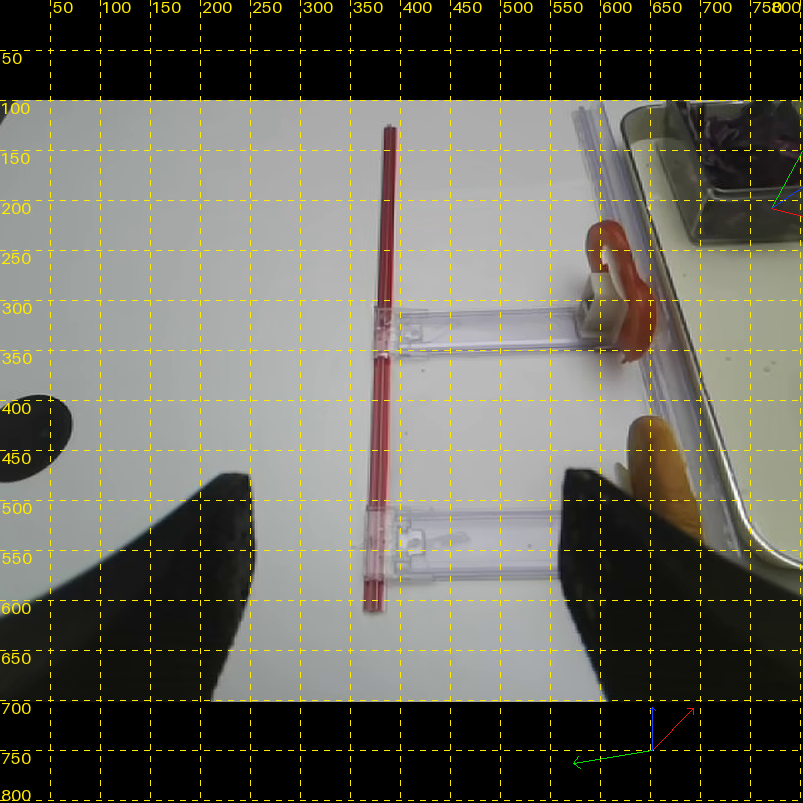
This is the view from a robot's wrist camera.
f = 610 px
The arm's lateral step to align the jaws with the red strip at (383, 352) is 11 mm to the left.
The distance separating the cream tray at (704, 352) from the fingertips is 317 mm.
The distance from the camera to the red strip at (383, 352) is 388 mm.
